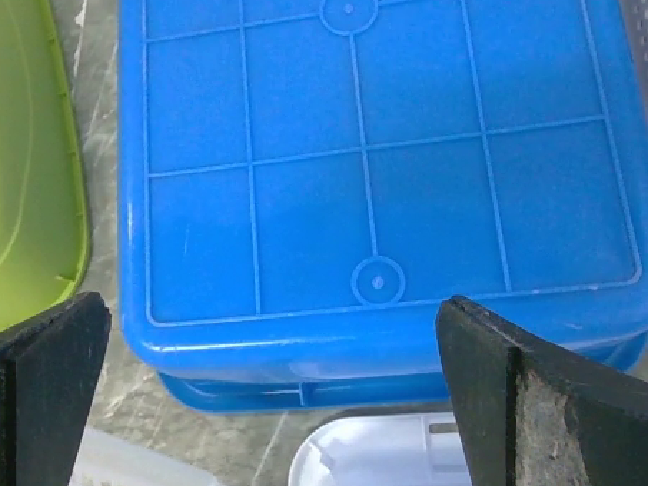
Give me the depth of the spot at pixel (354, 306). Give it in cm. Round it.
25cm.

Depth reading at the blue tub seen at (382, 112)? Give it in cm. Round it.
27cm.

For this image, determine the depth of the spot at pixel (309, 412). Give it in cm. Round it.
37cm.

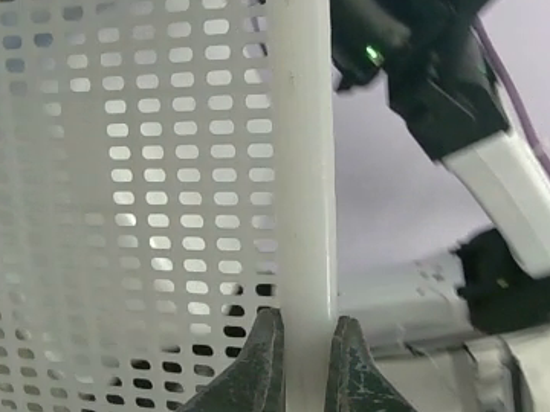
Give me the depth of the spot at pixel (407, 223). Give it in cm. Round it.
87cm.

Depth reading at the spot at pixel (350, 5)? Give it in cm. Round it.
34cm.

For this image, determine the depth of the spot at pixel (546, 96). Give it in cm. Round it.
74cm.

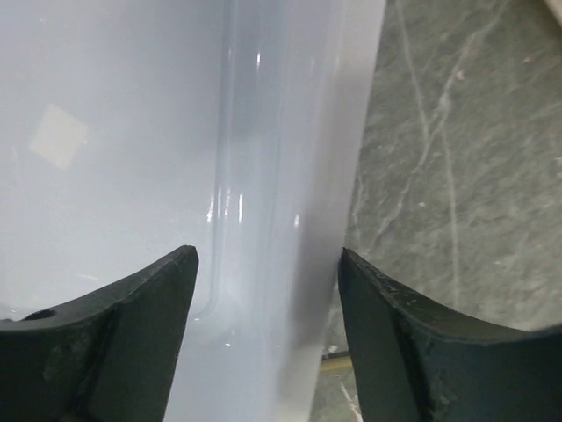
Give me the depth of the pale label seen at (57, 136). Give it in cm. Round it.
25cm.

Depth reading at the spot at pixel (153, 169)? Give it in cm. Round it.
27cm.

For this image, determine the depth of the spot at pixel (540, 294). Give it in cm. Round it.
38cm.

